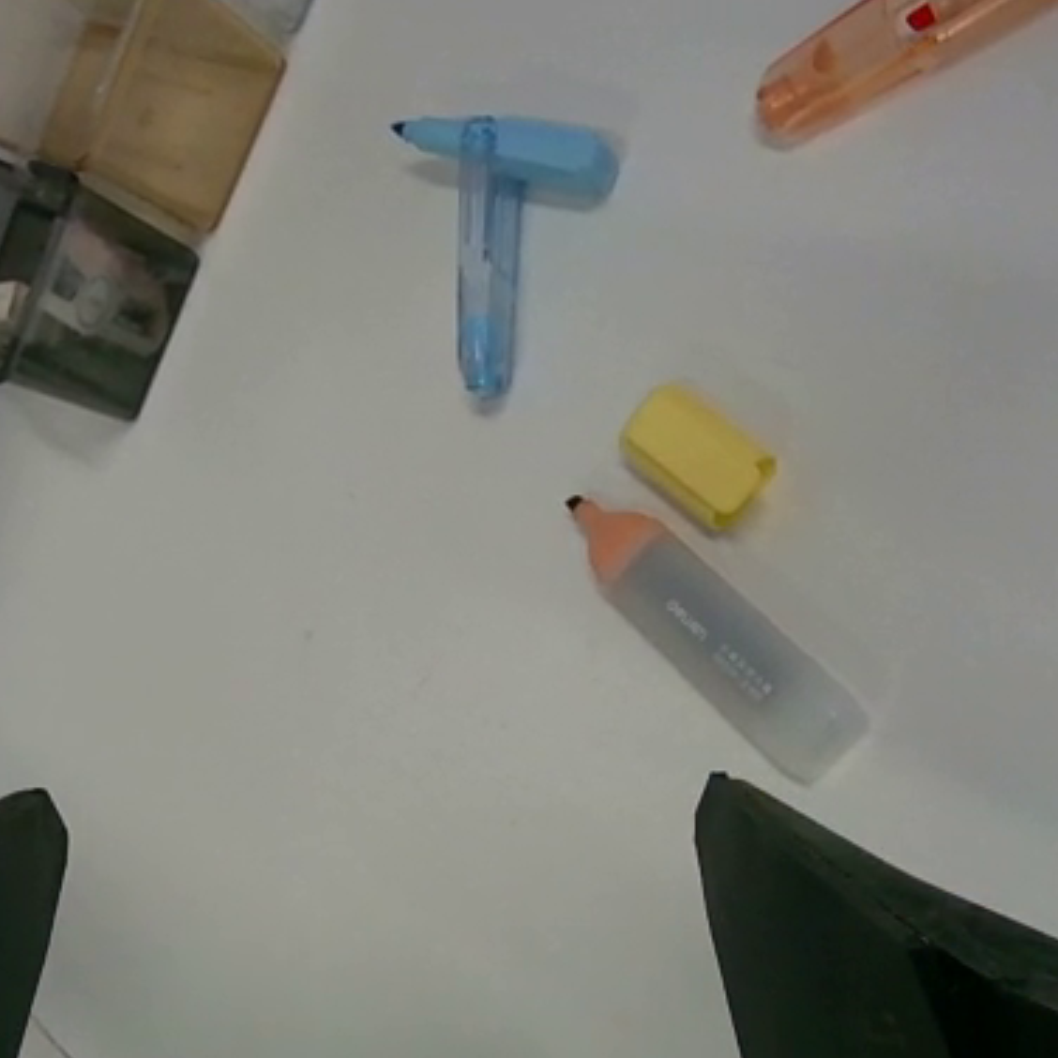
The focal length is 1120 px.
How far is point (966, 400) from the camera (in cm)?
26.3
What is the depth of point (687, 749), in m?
0.295
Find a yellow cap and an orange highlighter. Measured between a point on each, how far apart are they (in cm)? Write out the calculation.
Yellow cap: at (687, 451), depth: about 28.8 cm
Orange highlighter: at (769, 690), depth: about 27.3 cm
Gap across the image: about 6.4 cm
Depth gap = 28.8 - 27.3 = 1.5 cm
Total distance = sqrt(gap across the image^2 + depth gap^2) = sqrt(6.4^2 + 1.5^2) = 6.6 cm
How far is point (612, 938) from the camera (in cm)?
30.1
